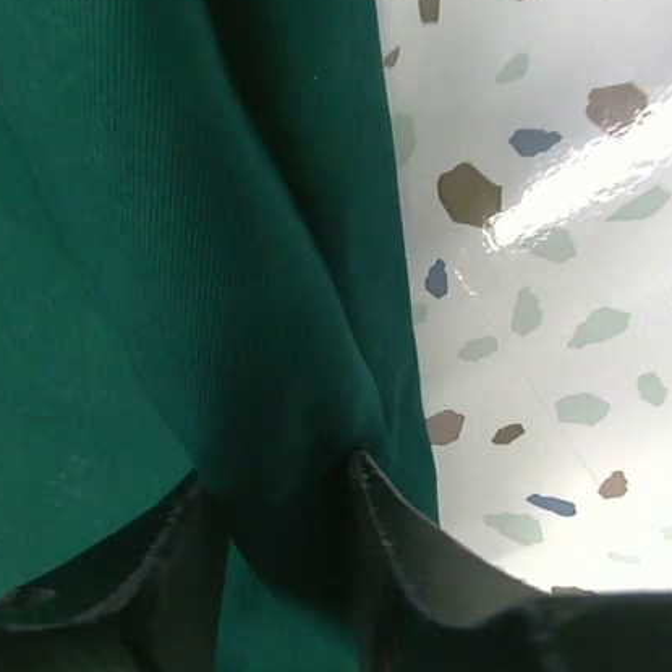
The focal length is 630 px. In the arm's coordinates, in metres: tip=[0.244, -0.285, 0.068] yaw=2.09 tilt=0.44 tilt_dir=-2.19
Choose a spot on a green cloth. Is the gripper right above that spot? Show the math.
Green cloth: pixel (99, 246)
Spot straight below the gripper: (289, 460)
Gap right in the image ≈ -0.023 m
Gap up in the image ≈ 0.058 m
Image right, in the arm's axes = (cos(yaw), sin(yaw)) = (cos(2.09), sin(2.09)) = (-0.496, 0.868)
Image up, in the arm's axes = (-sin(yaw), cos(yaw)) = (-0.868, -0.496)
Move = gap right · image right + gap up · image up = -0.023 · (-0.496, 0.868) + 0.058 · (-0.868, -0.496) = (-0.039, -0.049) m
Target = tip + move = (0.244, -0.285) + (-0.039, -0.049) = (0.205, -0.334) m
Distance to move = √((-0.039)² + (-0.049)²) = 0.063 m
Lined up (within 0.02 m)? 0.063 ≥ 0.02, so no
